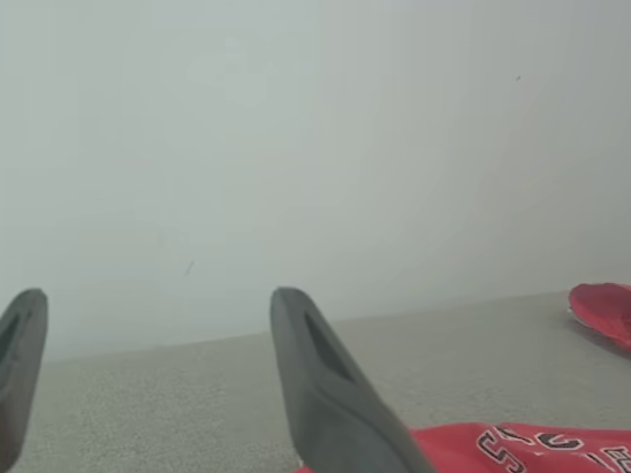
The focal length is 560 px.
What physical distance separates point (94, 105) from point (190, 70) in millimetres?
93

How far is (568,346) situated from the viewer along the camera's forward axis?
51.3 cm

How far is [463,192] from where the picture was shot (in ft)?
2.397

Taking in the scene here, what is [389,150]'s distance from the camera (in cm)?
65.4

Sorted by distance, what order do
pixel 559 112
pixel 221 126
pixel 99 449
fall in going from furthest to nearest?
pixel 559 112 → pixel 221 126 → pixel 99 449

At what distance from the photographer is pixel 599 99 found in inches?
31.41

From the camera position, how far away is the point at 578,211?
2.775 ft

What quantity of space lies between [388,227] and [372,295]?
3.28 inches

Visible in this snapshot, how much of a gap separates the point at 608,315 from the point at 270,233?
30.2 centimetres

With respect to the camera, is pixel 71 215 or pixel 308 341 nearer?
pixel 308 341

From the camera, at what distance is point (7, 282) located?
462mm

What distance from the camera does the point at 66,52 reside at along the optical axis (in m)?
0.443

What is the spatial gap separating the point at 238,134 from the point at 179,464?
1.144 feet

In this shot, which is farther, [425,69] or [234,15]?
[425,69]

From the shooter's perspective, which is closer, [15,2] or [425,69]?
[15,2]

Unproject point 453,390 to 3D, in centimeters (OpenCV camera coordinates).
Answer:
(9.0, 10.5, 40.6)

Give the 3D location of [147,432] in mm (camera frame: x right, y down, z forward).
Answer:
(-92, 111, 299)

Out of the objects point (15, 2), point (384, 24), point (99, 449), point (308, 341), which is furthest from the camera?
point (384, 24)

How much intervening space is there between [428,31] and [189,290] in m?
0.358

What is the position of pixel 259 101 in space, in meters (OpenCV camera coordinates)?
(-0.054, -0.129, 0.554)

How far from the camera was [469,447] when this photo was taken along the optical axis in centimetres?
23.9

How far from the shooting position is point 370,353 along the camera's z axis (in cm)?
44.3

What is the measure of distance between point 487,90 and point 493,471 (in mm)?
547
